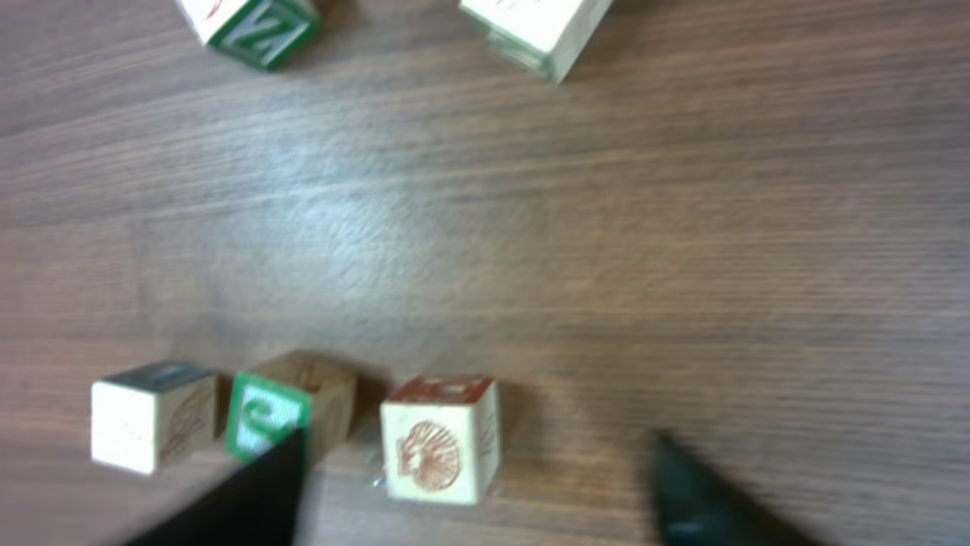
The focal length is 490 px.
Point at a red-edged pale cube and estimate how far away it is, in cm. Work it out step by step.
Pixel: (440, 411)
Opposite edges: (440, 375), (440, 501)
Size in the image = 501 − 375 = 126 px
True size ≈ 4.0 cm
Distance from the camera = focal length × true size ÷ size in the image = 490 × 4.0 ÷ 126 = 15.6 cm
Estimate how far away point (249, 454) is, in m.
0.164
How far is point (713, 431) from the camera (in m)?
0.153
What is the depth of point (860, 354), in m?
0.141
